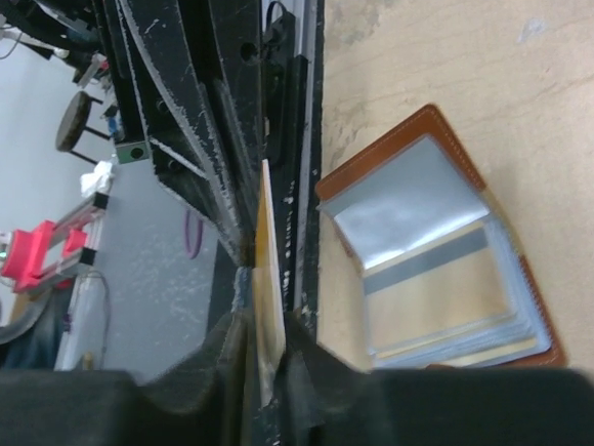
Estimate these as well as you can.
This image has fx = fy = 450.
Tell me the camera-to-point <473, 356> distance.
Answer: 23.6 cm.
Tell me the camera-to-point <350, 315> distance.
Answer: 32.1 cm.
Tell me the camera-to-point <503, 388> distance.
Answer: 3.4 cm.
